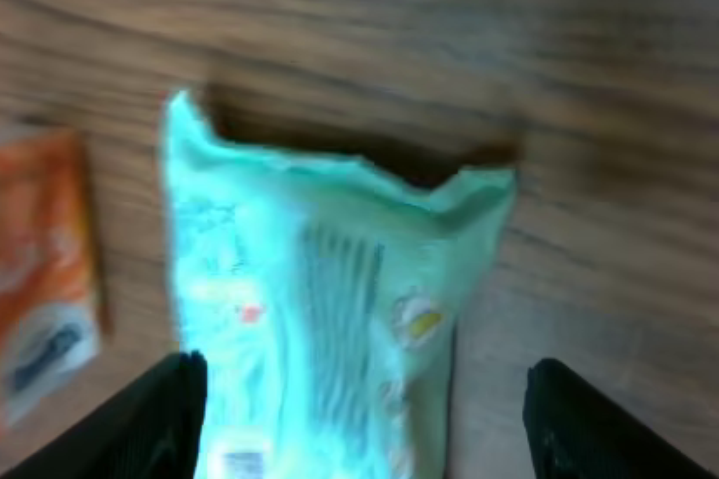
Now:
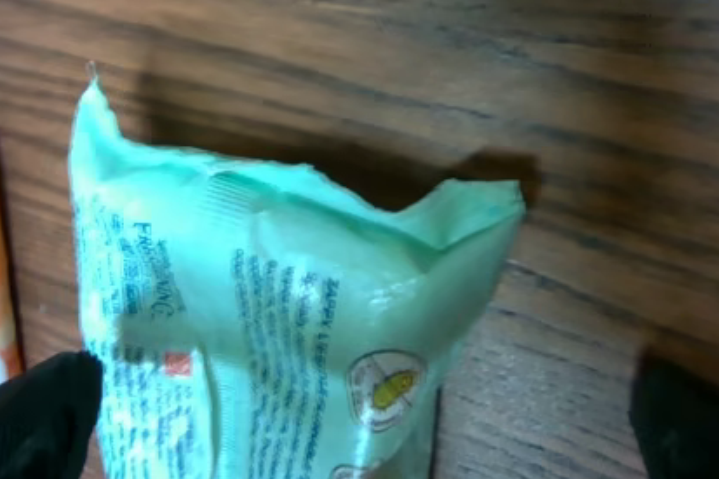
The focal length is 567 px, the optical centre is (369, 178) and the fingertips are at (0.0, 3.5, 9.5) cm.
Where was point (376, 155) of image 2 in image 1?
[401, 145]
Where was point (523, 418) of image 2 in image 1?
[517, 343]
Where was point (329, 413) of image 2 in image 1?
[375, 344]
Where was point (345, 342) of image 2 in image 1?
[387, 291]
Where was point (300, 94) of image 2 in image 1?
[337, 99]
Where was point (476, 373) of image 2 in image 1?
[482, 310]
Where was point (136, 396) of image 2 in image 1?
[217, 340]
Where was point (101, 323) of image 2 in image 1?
[187, 285]
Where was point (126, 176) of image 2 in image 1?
[213, 170]
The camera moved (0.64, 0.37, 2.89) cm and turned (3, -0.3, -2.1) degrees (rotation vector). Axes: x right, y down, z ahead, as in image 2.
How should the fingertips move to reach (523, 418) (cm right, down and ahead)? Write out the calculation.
In image 1: (517, 343)
Lens distortion: small
Without the rotation = (517, 343) rotated by (-3, 0.3, 2.1) degrees = (516, 381)
Disparity in y = 381 - 418 = -37 px
Pixels from centre = 381 - 178 = 203 px
Depth = (focal length × move down - pixels from centre × move ahead) / disparity = (567 × 0.37 - 203 × 2.89) / (-37) = (209.79 - 586.67) / (-37) = -376.88 / (-37) = 10.2 cm
Right of the camera = (x - centre x) × depth / focal length = (523 - 369) × 10.2 / 567 = 2.8 cm
Down from the camera = (y - centre y) × depth / focal length = (418 - 178) × 10.2 / 567 = 4.3 cm
From the fingertips = (right, down, depth) - fingertips = (2.8, 4.3, 10.2) - (0.0, 3.5, 9.5) = (2.8, 0.8, 0.7) cm
Between the fingers? maybe
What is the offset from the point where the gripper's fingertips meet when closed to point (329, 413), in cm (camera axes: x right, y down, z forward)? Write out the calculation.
In image 1: (375, 344)
Lens distortion: small
Without the rotation = (375, 344) rotated by (-3, 0.3, 2.1) degrees = (371, 377)
Disparity in x = 371 - 329 = 42 px
Pixels from centre = 371 - 369 = 2 px
Depth = (focal length × move right - pixels from centre × move ahead) / disparity = (567 × 0.64 - 2 × 2.89) / 42 = (362.88 - 5.78) / 42 = 357.1 / 42 = 8.5 cm
Right of the camera = (x - centre x) × depth / focal length = (329 - 369) × 8.5 / 567 = -0.6 cm
Down from the camera = (y - centre y) × depth / focal length = (413 - 178) × 8.5 / 567 = 3.5 cm
From the fingertips = (right, down, depth) - fingertips = (-0.6, 3.5, 8.5) - (0.0, 3.5, 9.5) = (-0.6, 0.0, -1.0) cm
Between the fingers? yes
